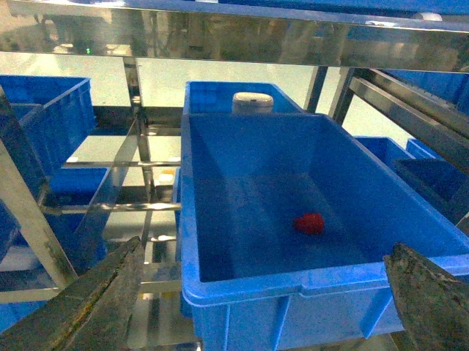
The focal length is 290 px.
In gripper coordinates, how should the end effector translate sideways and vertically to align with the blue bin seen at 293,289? right: 4.4 cm and down: 16.9 cm
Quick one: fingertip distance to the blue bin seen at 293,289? 21.4 cm
